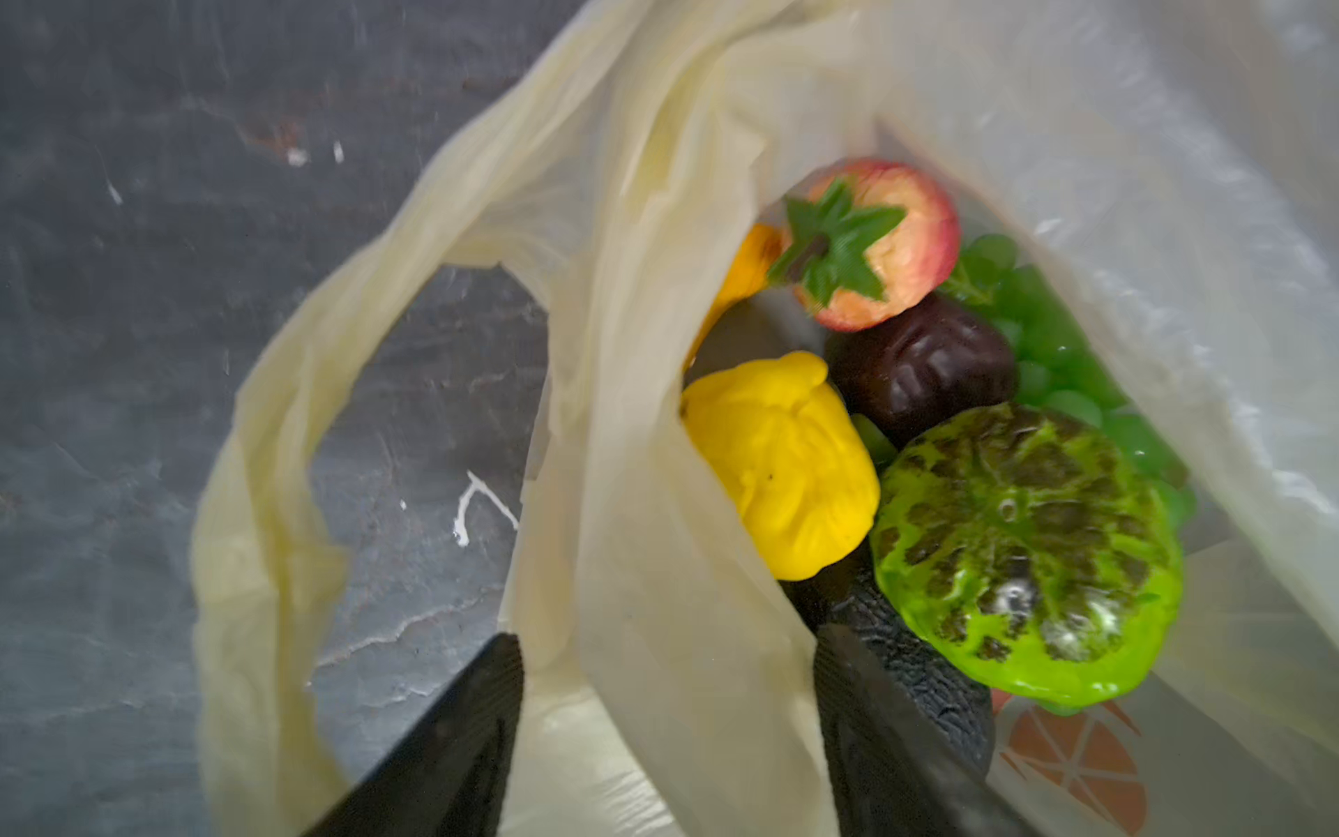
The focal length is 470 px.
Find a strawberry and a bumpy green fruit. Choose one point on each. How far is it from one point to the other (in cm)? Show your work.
Strawberry: at (872, 236), depth ≈ 14.5 cm
Bumpy green fruit: at (1025, 545), depth ≈ 12.3 cm
Difference across the image ≈ 8.8 cm
Depth difference = 14.5 - 12.3 = 2.2 cm
Straight-line distance = sqrt(difference across the image^2 + depth difference^2) = sqrt(8.8^2 + 2.2^2) = 9.1 cm
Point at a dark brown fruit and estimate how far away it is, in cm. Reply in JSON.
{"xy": [923, 367], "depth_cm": 16.4}
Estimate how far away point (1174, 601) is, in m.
0.12
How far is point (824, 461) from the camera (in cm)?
13.8
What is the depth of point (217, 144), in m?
0.17
